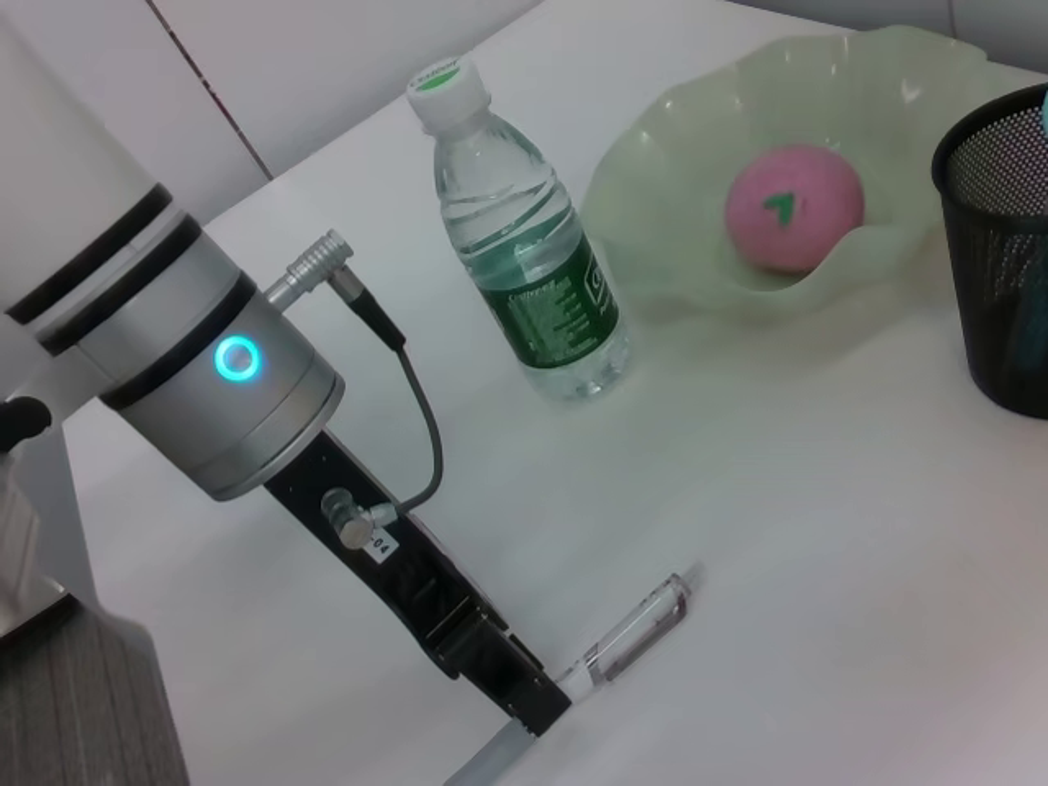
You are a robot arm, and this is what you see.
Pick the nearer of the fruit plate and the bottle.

The bottle

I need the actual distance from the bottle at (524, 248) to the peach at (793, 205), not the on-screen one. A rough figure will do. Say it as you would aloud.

Fourteen centimetres

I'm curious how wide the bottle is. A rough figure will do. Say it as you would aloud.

Six centimetres

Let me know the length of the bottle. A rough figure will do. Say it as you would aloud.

Eighteen centimetres

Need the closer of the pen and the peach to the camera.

The pen

